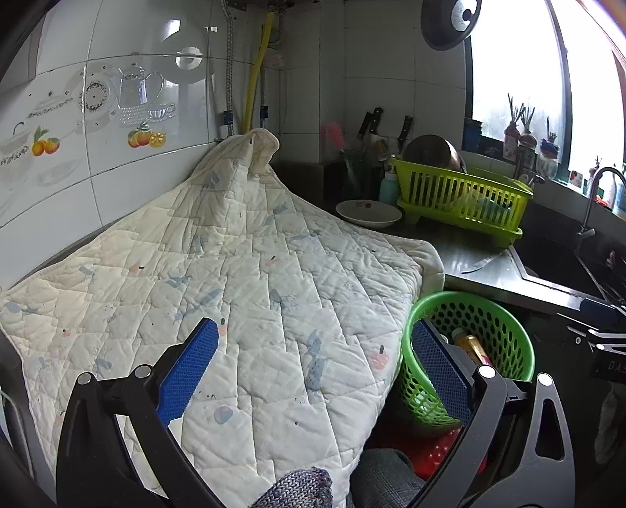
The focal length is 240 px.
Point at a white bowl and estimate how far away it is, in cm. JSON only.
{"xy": [362, 212], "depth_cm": 69.7}
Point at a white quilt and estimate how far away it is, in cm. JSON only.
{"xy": [309, 297], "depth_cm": 37.1}
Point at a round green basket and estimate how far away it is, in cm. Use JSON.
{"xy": [500, 334], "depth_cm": 36.6}
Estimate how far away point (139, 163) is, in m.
0.390
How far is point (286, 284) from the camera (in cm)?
39.6
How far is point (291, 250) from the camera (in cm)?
49.8
